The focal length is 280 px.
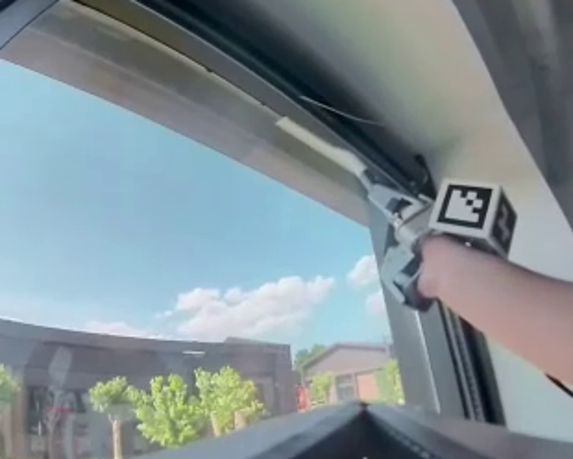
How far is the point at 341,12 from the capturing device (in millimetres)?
420

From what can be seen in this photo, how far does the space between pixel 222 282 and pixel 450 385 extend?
466 millimetres

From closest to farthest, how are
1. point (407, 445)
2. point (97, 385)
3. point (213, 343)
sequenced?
1. point (407, 445)
2. point (97, 385)
3. point (213, 343)

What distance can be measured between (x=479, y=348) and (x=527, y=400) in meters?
0.143

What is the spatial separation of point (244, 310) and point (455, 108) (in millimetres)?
628

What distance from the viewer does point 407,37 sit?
1.461 ft

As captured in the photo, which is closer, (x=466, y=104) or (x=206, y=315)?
(x=206, y=315)

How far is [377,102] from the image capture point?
1.891 feet

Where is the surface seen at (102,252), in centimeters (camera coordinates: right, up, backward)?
(-20.7, -2.1, -29.9)

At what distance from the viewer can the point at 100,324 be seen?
272mm

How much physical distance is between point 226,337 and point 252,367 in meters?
0.055

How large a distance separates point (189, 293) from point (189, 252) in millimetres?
53

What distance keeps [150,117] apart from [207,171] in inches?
4.43

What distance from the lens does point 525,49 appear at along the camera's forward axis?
0.534 meters

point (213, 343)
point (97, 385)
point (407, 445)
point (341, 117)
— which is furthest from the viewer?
point (341, 117)

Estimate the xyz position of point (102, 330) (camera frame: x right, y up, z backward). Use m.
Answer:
(-0.200, -0.100, -0.272)

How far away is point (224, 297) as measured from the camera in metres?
0.374

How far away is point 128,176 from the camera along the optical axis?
0.348 meters

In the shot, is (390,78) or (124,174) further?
(390,78)

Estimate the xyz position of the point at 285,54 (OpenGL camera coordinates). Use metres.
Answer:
(-0.010, 0.263, -0.400)

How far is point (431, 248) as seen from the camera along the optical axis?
0.912 ft

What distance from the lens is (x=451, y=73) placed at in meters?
0.491
